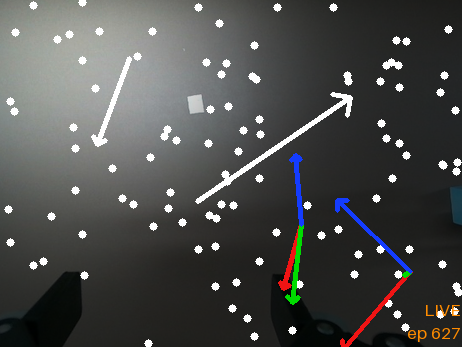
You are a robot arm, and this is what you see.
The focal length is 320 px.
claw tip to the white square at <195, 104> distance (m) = 0.412
